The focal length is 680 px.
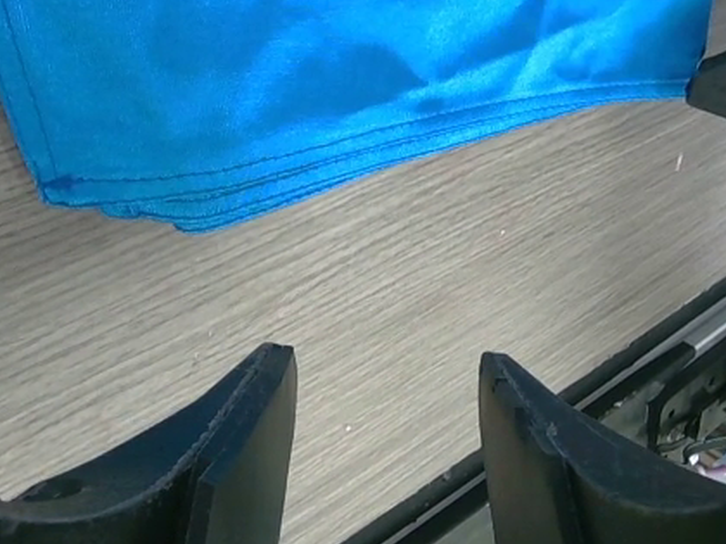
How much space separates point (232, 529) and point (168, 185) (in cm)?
9.7

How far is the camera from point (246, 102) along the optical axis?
0.17 meters

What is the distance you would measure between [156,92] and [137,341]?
0.07m

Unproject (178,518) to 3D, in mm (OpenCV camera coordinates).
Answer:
(-19, 26, 72)

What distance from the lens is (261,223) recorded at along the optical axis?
196 millimetres

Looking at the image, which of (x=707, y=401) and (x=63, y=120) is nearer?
(x=63, y=120)

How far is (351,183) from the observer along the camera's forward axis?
208 millimetres

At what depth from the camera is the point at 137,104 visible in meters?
0.16

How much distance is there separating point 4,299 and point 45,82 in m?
0.05

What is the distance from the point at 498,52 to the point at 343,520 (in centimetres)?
18.7

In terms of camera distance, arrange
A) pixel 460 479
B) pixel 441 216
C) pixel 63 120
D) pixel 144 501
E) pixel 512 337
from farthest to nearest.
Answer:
pixel 460 479, pixel 512 337, pixel 441 216, pixel 63 120, pixel 144 501

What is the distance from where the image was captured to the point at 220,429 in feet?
0.32

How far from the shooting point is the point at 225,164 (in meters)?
0.17

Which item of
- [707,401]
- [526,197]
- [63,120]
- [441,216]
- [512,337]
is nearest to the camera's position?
[63,120]

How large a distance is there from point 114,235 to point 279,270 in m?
0.05

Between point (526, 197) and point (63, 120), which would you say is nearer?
point (63, 120)

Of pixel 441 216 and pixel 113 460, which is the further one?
pixel 441 216

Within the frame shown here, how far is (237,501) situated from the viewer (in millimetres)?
96

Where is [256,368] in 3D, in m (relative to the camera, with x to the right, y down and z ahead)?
(-0.020, 0.018, 0.130)

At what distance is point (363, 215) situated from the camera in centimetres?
21.6

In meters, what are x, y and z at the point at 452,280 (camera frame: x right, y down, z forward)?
(0.033, 0.003, 0.252)

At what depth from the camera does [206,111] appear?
0.17 meters

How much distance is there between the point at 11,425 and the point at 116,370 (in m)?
0.03
